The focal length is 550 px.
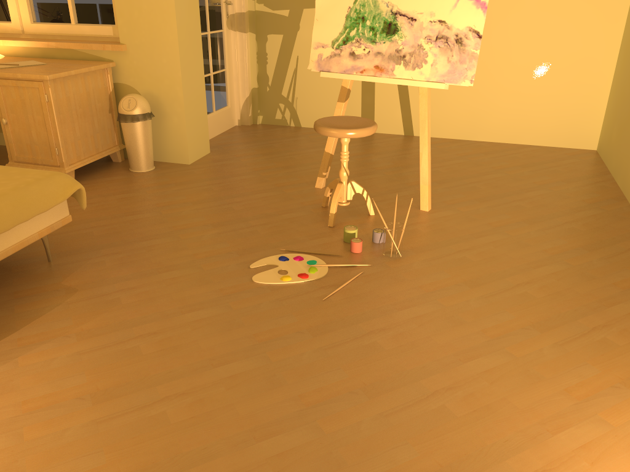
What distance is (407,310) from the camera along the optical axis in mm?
2271

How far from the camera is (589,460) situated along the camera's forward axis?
5.11 ft

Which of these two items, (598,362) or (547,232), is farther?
(547,232)

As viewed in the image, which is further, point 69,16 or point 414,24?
point 69,16

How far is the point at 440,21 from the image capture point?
2983 mm

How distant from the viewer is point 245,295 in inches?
93.1

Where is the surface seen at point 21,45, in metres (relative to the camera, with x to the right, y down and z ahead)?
(-2.17, -1.41, 4.03)

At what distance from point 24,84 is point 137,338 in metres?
2.18

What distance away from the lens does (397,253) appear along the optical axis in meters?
2.69

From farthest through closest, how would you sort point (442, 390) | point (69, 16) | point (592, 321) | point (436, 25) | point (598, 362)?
1. point (69, 16)
2. point (436, 25)
3. point (592, 321)
4. point (598, 362)
5. point (442, 390)

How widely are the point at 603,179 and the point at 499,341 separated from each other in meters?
2.35

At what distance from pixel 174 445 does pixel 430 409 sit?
79 cm

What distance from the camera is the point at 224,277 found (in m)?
2.51

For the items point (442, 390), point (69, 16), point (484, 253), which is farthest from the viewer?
point (69, 16)

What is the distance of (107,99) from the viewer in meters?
3.92

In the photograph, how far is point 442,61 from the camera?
301cm

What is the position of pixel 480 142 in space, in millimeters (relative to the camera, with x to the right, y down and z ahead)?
(1438, -814, 4732)

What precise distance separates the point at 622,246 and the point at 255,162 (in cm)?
251

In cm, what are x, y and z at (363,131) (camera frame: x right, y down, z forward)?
(26, -55, 284)

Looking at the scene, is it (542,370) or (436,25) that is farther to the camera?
(436,25)

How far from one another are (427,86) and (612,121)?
6.35ft

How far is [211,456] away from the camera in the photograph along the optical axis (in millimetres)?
1560

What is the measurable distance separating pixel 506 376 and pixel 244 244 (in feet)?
4.80
